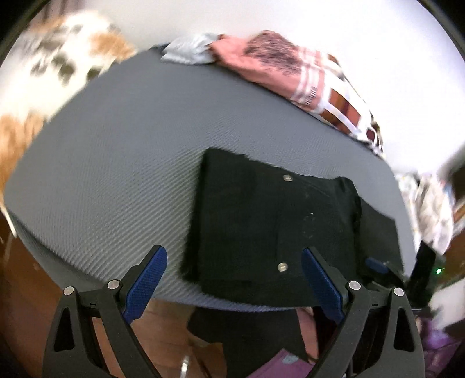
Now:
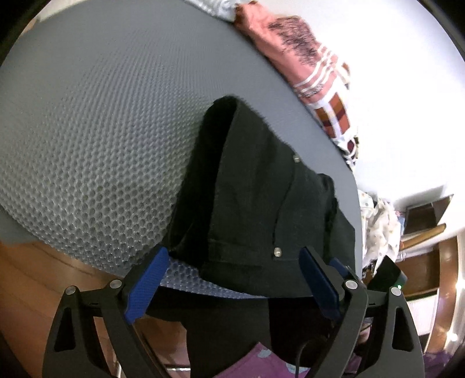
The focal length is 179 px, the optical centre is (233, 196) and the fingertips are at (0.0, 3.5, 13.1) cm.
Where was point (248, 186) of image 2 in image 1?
[232, 218]
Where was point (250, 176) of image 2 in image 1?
[233, 210]
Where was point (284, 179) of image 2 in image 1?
[274, 201]
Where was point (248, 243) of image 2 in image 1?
[246, 263]
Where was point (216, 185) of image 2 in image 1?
[203, 224]
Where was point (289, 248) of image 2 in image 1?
[295, 260]
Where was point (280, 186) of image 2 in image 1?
[272, 207]
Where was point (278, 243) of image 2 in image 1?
[281, 259]
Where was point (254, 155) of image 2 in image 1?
[234, 191]
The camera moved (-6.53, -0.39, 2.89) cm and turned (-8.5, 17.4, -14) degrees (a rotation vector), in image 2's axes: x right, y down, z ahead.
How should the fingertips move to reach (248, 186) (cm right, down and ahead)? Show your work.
Match in image 1: (232, 218)
Lens distortion: small
With the camera's turn undone = (232, 218) rotated by (8.5, -17.4, 14) degrees = (174, 184)
Disparity in x = 174 − 248 = -74 px
Pixels from centre = 174 − 233 = -59 px
Depth = (focal length × move right − pixels from centre × move ahead) / disparity = (179 × (-6.53) − (-59) × 2.89) / (-74) = (-1168.87 − (-170.51)) / (-74) = -998.36 / (-74) = 13.5 cm
Right of the camera = (x − centre x) × depth / focal length = (248 − 233) × 13.5 / 179 = 1.1 cm
Down from the camera = (y − centre y) × depth / focal length = (186 − 196) × 13.5 / 179 = -0.8 cm
Offset = (right, down, depth) − fingertips = (1.1, -0.8, 13.5) − (0.0, 3.5, 13.1) = (1.1, -4.3, 0.4) cm
Would the fingertips close on that exact spot? no
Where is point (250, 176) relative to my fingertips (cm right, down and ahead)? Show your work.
Match in image 1: (233, 210)
Lens distortion: small
With the camera's turn undone = (233, 210) rotated by (8.5, -17.4, 14) degrees = (177, 176)
Disparity in x = 177 − 250 = -73 px
Pixels from centre = 177 − 233 = -56 px
Depth = (focal length × move right − pixels from centre × move ahead) / disparity = (179 × (-6.53) − (-56) × 2.89) / (-73) = (-1168.87 − (-161.84)) / (-73) = -1007.03 / (-73) = 13.8 cm
Right of the camera = (x − centre x) × depth / focal length = (250 − 233) × 13.8 / 179 = 1.3 cm
Down from the camera = (y − centre y) × depth / focal length = (176 − 196) × 13.8 / 179 = -1.5 cm
Offset = (right, down, depth) − fingertips = (1.3, -1.5, 13.8) − (0.0, 3.5, 13.1) = (1.3, -5.0, 0.7) cm
Would the fingertips close on that exact spot? no
